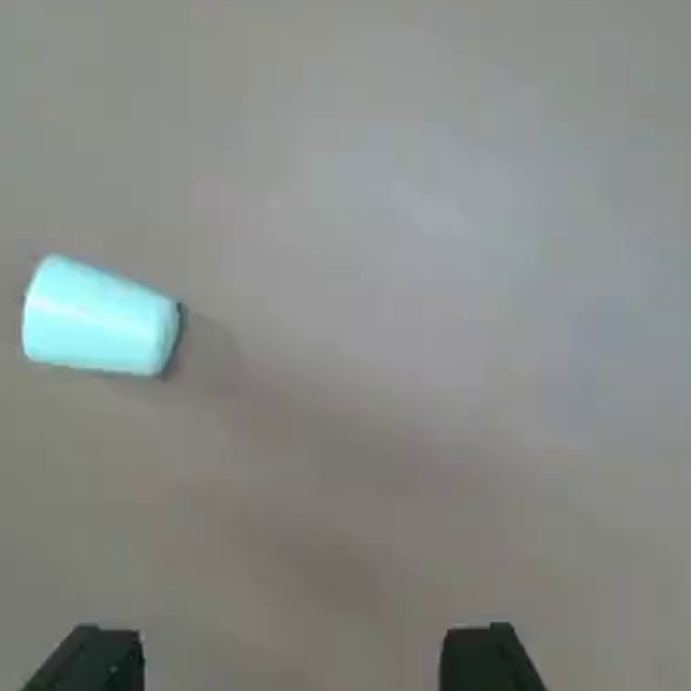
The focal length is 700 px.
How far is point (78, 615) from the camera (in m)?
0.55
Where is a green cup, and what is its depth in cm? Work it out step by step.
Location: (100, 318)
Edges: (22, 303), (182, 335)
Apparent size = √((182 - 22)² + (335 - 303)²) = 163 px
True size ≈ 10.4 cm
Depth = focal length · true size / apparent size = 700 · 10.4 / 163 = 44.7 cm
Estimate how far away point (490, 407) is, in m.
0.50
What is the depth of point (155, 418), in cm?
51.8
